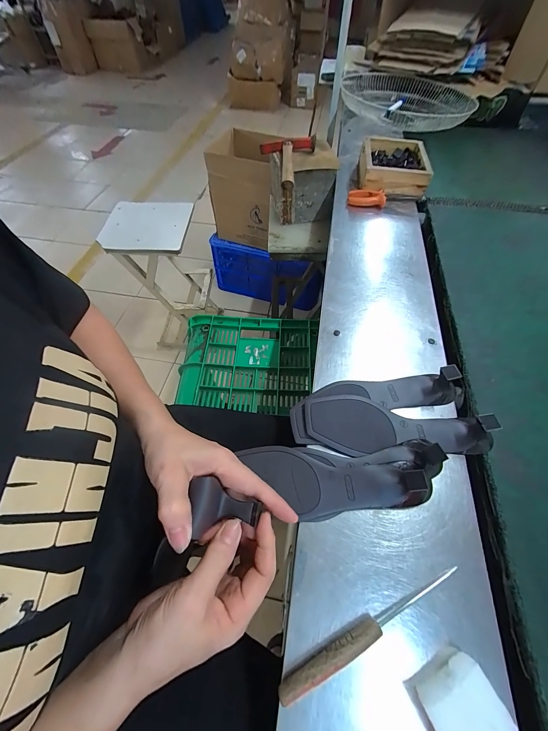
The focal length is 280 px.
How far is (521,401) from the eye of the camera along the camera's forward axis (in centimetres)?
40.5

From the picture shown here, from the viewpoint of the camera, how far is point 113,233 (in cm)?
103.6

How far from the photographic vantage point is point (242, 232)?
139.9 cm

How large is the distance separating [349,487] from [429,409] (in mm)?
163

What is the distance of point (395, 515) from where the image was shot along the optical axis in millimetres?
310

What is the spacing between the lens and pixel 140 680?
18.4cm

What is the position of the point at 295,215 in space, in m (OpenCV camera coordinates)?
(0.063, -0.445, 0.820)

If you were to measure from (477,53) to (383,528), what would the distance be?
1.658 meters

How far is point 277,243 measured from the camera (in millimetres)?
790

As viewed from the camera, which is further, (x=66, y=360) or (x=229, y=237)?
(x=229, y=237)

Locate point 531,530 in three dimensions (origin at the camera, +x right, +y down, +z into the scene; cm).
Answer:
(30.0, 19.3, 32.2)

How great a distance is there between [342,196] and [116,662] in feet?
2.759

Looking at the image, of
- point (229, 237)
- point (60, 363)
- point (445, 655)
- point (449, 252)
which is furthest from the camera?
point (229, 237)

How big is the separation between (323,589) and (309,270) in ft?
3.494

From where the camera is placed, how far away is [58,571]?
0.518 feet

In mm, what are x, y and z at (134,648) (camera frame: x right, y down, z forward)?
(-96, 195, 191)

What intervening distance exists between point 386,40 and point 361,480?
5.604ft

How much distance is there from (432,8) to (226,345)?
1672 mm

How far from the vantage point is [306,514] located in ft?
1.021

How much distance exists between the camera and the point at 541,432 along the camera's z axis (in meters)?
0.386

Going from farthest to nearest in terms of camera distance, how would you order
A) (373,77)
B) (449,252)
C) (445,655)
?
(373,77)
(449,252)
(445,655)

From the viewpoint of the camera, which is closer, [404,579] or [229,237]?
[404,579]

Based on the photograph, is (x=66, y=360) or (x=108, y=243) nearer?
(x=66, y=360)
